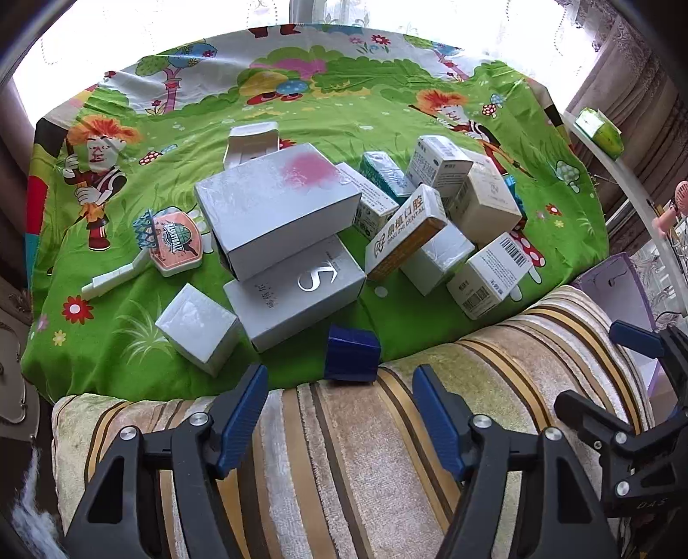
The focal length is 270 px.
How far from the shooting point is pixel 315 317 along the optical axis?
7.03 inches

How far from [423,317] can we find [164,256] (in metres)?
0.212

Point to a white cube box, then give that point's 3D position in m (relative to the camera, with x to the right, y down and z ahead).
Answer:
(198,328), at (-0.078, 0.017, 0.131)

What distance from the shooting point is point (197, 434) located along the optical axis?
0.065 meters

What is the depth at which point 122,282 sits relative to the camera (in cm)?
17.5

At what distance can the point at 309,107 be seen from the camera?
34.1 cm

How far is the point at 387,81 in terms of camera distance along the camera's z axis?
0.383m

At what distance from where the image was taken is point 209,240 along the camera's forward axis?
0.211 meters

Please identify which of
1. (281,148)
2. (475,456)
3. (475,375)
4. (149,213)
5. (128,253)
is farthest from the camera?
(281,148)

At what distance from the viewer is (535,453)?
5.6cm

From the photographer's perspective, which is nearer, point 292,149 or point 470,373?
point 470,373

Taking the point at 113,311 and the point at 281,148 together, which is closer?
the point at 113,311

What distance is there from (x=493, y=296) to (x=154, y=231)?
0.251 meters

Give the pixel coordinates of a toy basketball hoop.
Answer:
(172,241)

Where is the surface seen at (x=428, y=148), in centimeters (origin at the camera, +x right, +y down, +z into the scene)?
(7.6, -12.7, 19.1)

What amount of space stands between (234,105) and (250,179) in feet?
1.098

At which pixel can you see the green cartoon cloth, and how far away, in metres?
[128, 357], 0.152 metres

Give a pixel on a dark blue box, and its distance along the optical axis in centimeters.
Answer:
[351, 354], 12.8 centimeters

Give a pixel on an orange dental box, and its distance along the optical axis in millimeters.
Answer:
[408,233], 156 millimeters

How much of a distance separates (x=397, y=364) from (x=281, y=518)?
0.109 meters

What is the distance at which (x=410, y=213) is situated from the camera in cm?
15.6

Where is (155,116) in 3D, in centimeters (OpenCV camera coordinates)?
(-30.4, -29.8, 27.8)
